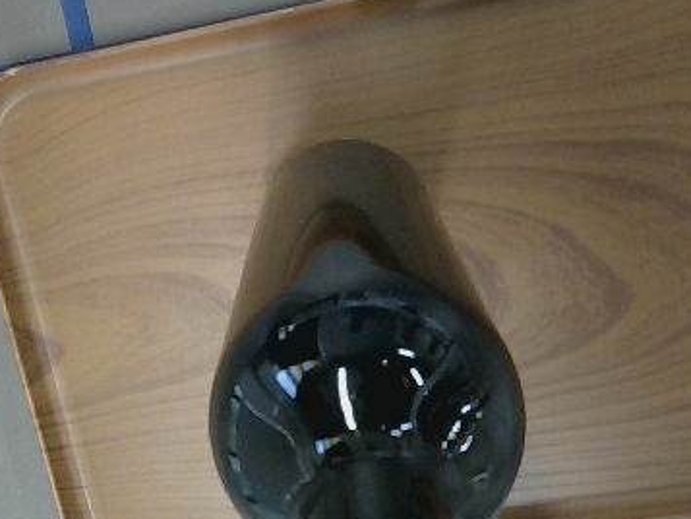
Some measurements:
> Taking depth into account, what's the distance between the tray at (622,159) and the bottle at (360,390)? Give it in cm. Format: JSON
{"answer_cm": 20.6}
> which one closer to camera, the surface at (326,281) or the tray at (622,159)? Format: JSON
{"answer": "surface at (326,281)"}
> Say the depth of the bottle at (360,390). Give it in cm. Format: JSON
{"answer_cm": 17.8}
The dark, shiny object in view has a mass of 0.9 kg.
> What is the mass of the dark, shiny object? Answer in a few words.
0.9 kg
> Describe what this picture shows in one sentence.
A dark, shiny bottle is seen from above over a brown wood-grain tray, with a bit of grey surface and a blue strip visible at the upper left.
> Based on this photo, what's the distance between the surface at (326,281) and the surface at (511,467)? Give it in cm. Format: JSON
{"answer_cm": 5.7}
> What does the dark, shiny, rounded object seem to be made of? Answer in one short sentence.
It seems to be made of dark glass.
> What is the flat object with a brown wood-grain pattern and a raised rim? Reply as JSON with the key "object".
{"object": "tray"}
